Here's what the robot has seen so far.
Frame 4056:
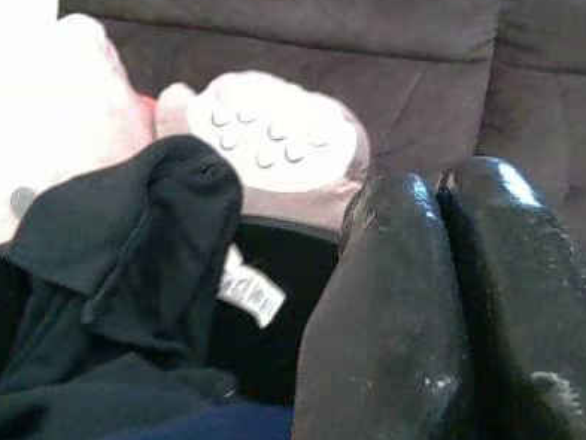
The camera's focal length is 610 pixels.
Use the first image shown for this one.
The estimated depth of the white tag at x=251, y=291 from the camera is 43 centimetres.
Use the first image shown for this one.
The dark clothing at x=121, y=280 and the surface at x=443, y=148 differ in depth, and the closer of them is the dark clothing at x=121, y=280.
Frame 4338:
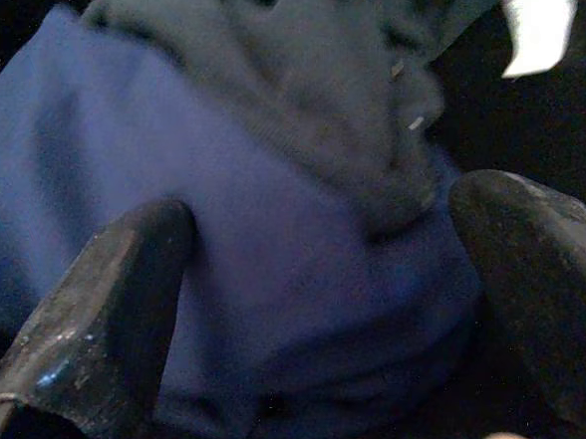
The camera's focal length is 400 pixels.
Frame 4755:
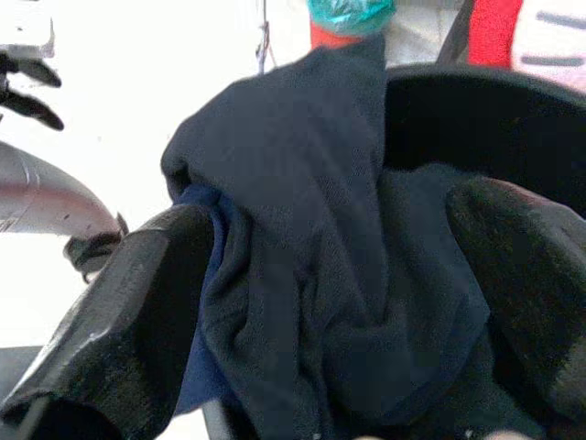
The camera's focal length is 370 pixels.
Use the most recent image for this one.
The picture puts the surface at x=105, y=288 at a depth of 6 centimetres.
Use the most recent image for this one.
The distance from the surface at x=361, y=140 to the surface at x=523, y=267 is 12 centimetres.
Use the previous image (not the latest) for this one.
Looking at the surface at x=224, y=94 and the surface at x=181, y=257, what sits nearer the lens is the surface at x=181, y=257.
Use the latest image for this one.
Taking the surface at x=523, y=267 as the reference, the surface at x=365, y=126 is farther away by 11 centimetres.
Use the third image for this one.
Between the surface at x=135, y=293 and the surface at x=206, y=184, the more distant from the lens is the surface at x=206, y=184.
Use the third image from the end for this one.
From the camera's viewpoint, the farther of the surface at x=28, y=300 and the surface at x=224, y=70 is the surface at x=224, y=70.
